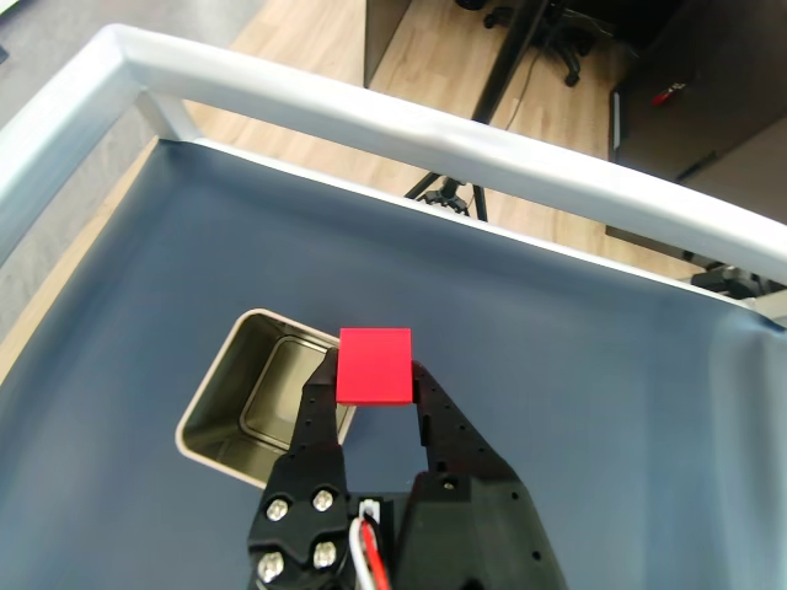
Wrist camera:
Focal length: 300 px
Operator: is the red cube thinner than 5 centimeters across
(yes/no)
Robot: Yes.
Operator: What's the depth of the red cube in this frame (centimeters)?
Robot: Close to 12.7 centimeters.
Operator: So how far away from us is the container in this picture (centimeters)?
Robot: Around 21.0 centimeters.
